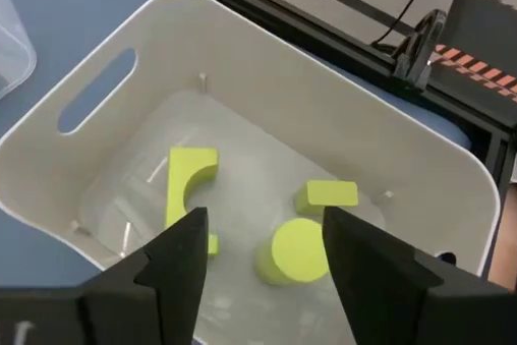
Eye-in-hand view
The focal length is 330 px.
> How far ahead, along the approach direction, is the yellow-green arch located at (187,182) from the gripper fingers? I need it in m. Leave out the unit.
0.070
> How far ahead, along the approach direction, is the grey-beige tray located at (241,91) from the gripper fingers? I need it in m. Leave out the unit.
0.117
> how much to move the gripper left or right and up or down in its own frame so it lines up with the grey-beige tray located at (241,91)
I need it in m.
0.005 left and 0.025 up
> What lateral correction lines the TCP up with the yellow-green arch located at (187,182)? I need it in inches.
1.4 left
